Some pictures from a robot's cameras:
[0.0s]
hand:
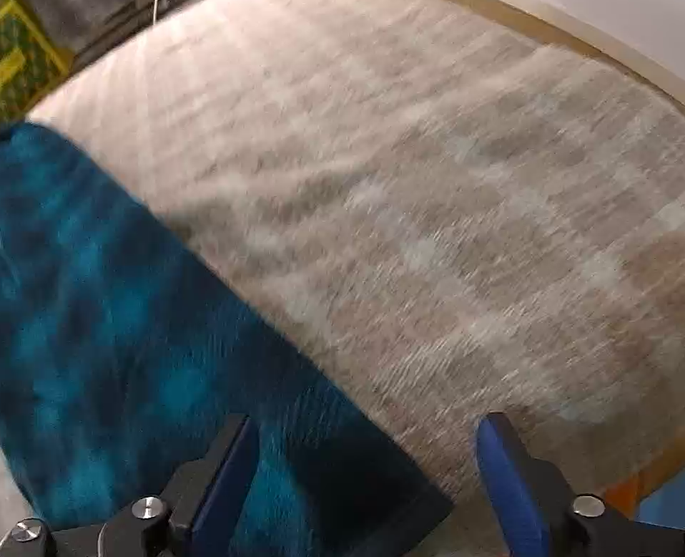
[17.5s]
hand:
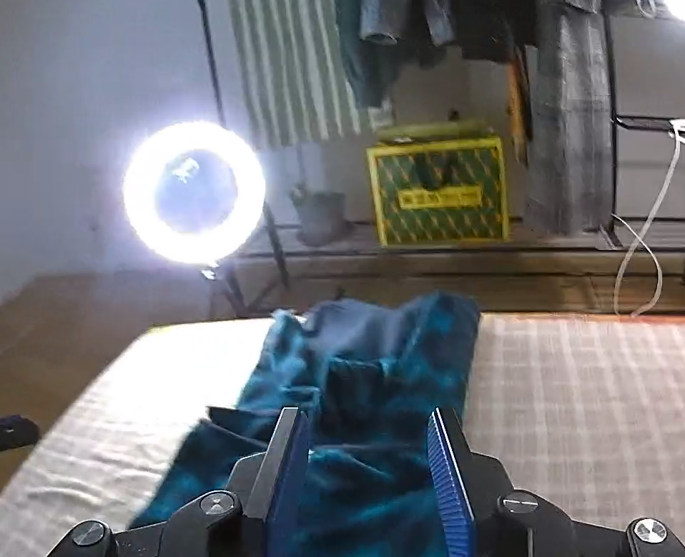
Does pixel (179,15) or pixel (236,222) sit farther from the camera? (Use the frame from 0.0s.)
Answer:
pixel (179,15)
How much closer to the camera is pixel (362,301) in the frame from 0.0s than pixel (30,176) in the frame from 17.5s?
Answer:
176.4 cm
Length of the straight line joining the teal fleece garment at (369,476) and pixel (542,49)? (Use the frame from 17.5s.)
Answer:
~73.3 cm
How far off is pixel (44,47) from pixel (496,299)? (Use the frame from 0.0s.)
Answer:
~102.9 cm
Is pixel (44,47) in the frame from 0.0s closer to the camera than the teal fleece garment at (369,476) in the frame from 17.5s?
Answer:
no
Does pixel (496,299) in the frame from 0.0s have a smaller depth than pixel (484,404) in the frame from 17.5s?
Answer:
yes
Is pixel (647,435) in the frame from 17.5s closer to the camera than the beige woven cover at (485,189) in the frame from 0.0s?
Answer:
no
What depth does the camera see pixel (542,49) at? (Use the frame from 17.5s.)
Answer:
~64.4 cm
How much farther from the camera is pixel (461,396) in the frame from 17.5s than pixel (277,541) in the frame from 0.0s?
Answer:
30.9 cm
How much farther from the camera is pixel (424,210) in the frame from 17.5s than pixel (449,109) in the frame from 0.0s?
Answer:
78.4 cm
